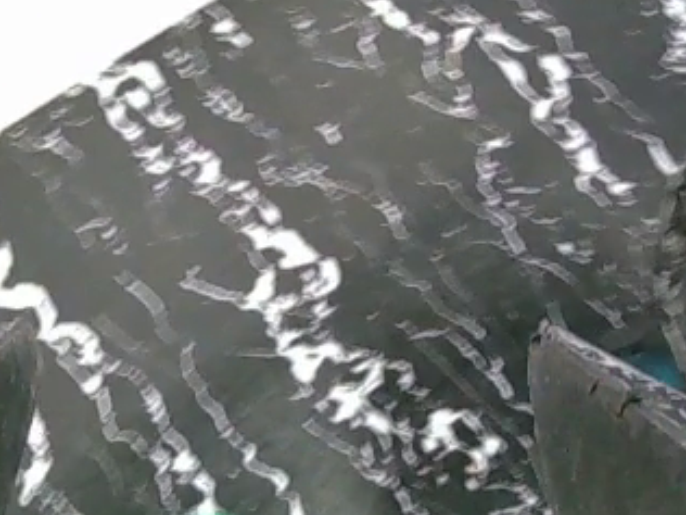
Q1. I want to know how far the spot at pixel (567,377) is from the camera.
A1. 0.130 meters

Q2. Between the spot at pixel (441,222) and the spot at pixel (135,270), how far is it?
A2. 0.190 meters

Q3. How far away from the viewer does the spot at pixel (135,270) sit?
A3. 0.505 meters

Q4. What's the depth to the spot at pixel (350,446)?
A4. 0.477 meters

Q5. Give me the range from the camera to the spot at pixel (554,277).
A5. 0.522 meters

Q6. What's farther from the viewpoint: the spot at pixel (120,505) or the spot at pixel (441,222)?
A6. the spot at pixel (441,222)

